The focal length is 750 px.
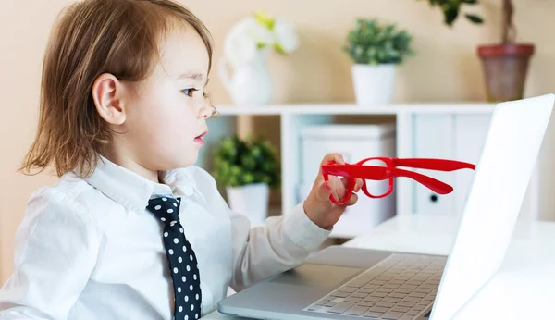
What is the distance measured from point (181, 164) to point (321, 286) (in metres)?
0.25

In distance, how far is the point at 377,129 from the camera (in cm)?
216

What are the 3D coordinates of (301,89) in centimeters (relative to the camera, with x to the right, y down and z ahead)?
(8, -24, 255)

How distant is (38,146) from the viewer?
1021 mm

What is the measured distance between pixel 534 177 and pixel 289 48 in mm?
1106

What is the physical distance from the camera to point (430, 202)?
214cm

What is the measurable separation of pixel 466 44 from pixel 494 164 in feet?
5.65

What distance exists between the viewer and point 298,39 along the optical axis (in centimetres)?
250

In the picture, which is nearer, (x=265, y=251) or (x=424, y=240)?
(x=265, y=251)

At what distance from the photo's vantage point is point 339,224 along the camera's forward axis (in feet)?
7.36

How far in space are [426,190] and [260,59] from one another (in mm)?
663

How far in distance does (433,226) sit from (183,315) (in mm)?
652

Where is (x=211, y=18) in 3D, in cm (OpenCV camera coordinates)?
(-23, -50, 264)

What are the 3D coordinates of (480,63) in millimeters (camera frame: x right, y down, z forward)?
(618, -294, 2273)

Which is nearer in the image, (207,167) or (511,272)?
(511,272)

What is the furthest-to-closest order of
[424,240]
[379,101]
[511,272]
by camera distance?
[379,101], [424,240], [511,272]

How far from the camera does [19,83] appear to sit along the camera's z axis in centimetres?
297

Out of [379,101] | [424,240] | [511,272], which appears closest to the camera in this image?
[511,272]

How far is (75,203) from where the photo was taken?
88 cm

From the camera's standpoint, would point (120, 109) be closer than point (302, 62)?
Yes

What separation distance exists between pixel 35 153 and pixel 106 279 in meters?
0.25

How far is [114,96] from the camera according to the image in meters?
0.96

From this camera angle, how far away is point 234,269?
1.12 meters
